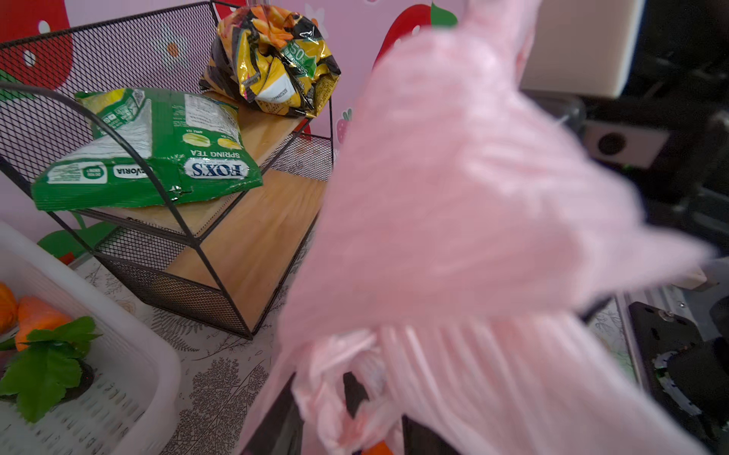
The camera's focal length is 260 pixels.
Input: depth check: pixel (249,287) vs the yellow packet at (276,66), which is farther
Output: Probably pixel (249,287).
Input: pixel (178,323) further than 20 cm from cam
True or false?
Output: true
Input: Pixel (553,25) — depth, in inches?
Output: I'd say 2.9 in.
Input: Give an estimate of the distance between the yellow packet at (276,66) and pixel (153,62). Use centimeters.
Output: About 16.0 cm, straight-line.
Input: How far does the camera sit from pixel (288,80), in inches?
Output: Somewhere near 10.4 in.
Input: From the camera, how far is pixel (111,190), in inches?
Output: 6.9 in from the camera.
